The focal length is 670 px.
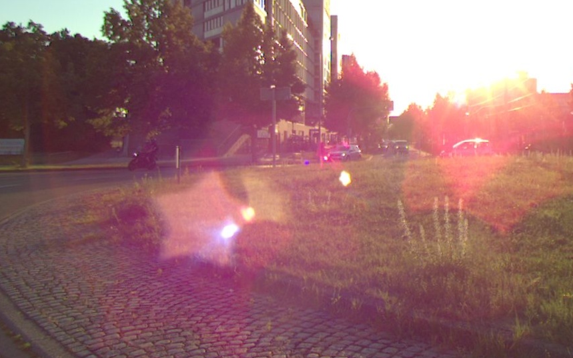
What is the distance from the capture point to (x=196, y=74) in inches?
1818

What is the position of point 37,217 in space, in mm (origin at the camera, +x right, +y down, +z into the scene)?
(-4510, 641, 12892)

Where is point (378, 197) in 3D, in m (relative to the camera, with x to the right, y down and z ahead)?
(1.78, 0.35, 12.66)

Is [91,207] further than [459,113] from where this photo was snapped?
No

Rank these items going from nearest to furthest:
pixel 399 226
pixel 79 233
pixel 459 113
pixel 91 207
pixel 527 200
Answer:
1. pixel 399 226
2. pixel 79 233
3. pixel 527 200
4. pixel 91 207
5. pixel 459 113

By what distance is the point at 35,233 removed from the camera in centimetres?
1051

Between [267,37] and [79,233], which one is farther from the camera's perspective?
[267,37]

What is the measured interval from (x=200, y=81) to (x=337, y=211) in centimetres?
3757

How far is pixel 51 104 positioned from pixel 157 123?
8.84 metres

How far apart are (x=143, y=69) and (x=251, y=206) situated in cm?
3683

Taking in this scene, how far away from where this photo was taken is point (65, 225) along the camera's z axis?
1132cm

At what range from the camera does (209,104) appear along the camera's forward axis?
48.0 metres

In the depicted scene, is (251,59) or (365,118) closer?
(251,59)

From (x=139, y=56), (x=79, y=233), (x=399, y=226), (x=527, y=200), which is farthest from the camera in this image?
(x=139, y=56)

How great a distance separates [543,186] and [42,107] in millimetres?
36888

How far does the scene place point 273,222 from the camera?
9.38 meters

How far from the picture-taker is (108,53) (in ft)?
160

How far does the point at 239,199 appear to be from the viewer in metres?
13.0

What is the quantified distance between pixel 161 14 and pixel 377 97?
36.7m

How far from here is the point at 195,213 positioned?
10689 mm

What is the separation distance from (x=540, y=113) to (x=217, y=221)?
7421cm

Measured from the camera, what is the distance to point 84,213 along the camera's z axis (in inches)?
523

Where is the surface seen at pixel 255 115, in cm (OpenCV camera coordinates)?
(-226, -486, 5190)
